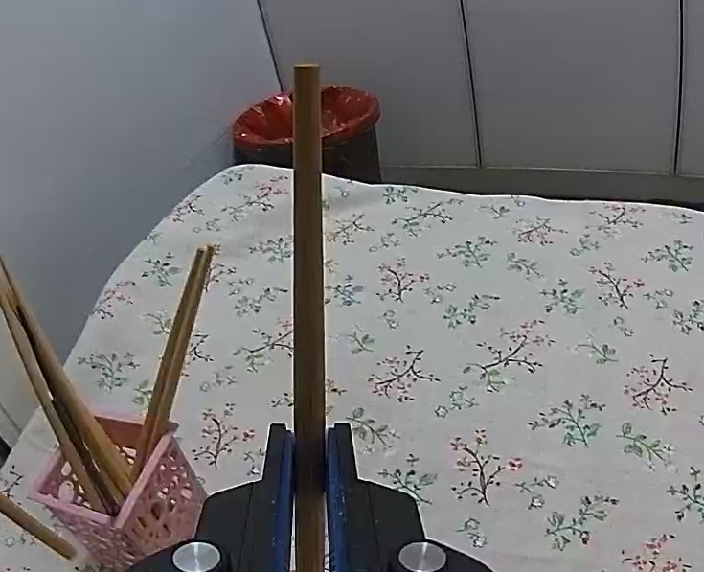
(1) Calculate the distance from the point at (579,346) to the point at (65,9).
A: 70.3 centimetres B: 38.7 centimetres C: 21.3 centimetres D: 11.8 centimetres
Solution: A
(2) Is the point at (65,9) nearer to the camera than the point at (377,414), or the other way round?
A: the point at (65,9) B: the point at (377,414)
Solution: B
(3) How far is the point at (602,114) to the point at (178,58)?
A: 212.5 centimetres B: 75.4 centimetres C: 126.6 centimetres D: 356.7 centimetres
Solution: B
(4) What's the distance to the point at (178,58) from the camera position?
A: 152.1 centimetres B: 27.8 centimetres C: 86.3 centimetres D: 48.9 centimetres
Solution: C
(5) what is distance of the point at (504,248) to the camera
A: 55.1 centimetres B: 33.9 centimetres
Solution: A
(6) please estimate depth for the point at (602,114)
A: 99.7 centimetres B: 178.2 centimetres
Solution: A
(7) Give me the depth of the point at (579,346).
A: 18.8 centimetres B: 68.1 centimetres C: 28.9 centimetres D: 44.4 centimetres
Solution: D
